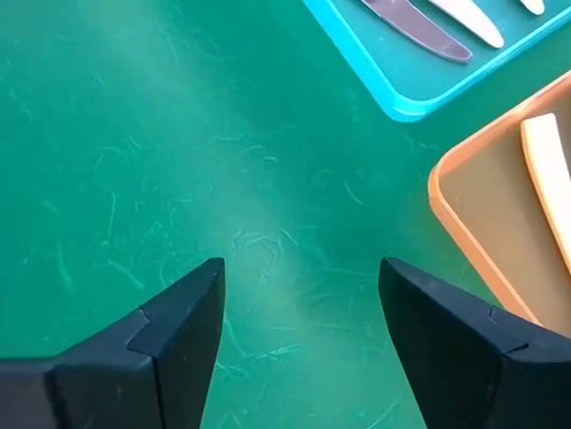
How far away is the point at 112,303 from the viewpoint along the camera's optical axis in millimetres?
295

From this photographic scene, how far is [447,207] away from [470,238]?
2.6 centimetres

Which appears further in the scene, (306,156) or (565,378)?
(306,156)

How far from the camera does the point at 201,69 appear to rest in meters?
0.298

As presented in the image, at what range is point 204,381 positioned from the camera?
82mm

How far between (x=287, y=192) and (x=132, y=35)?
183 mm

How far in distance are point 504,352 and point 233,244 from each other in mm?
235

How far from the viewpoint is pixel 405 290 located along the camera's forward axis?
9.1 cm

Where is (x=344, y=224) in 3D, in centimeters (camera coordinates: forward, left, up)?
(27.5, -4.1, -0.7)

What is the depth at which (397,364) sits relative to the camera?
0.854ft

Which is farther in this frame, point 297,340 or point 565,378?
point 297,340

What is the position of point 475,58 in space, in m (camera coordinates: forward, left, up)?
(0.259, -0.126, 0.103)

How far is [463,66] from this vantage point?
10.22 inches

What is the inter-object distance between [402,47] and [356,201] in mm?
111

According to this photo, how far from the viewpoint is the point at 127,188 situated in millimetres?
301

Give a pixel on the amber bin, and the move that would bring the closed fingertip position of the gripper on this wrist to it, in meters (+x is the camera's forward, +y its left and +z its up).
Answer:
(491, 227), offset (0.147, -0.127, 0.010)

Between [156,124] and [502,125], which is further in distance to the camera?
[156,124]

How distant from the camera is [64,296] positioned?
30.2 centimetres
